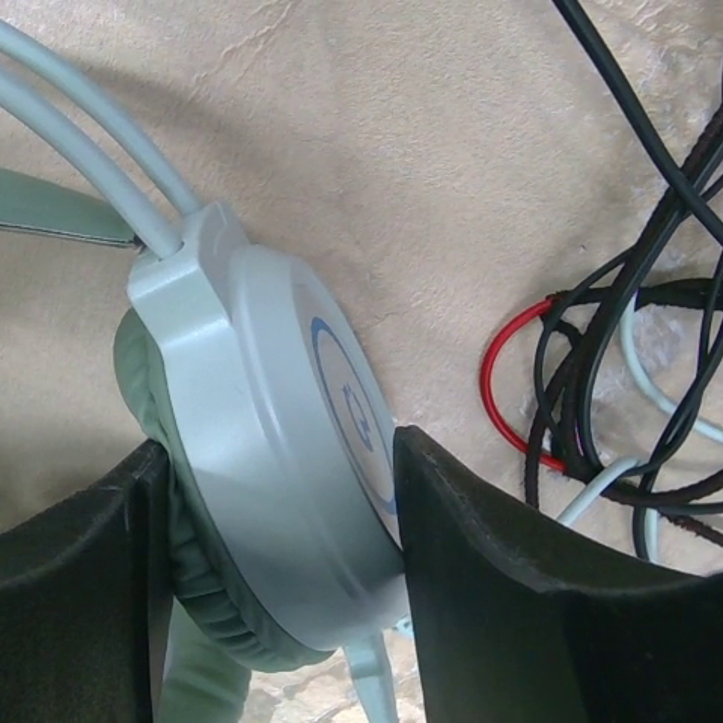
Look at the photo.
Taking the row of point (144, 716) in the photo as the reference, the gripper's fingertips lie above it.
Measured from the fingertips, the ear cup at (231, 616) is 1.6 in away.
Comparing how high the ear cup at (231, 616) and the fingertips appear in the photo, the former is lower.
